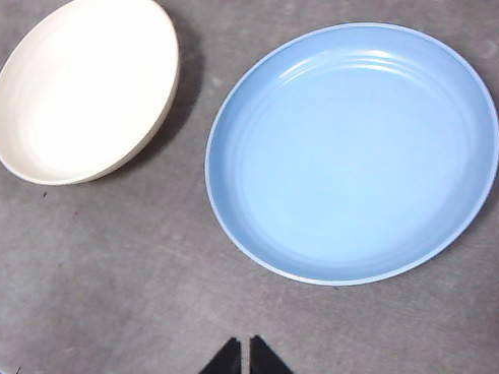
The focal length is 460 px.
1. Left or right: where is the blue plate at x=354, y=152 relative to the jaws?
right
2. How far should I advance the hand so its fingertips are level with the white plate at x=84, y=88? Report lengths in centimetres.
36.4 cm
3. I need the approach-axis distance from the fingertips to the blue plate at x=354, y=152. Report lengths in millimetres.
235 mm
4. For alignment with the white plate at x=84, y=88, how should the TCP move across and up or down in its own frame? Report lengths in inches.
left by 6.0 in / up by 2.0 in
